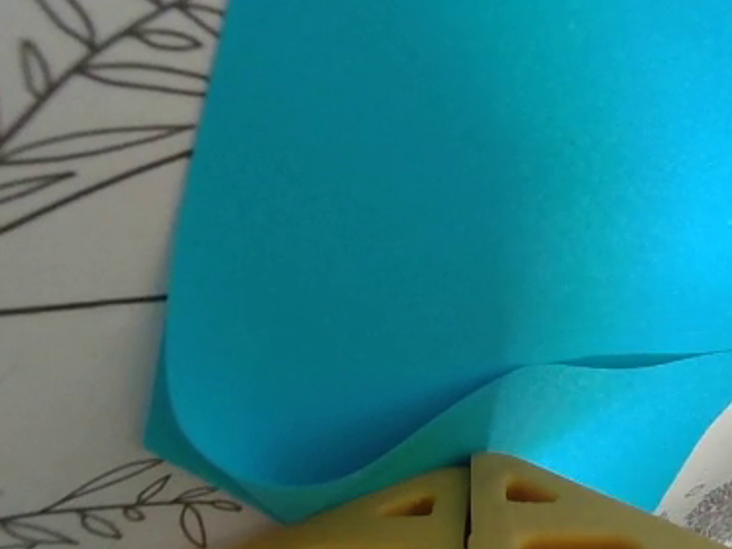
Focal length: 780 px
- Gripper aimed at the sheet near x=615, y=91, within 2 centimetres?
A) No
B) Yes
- A)
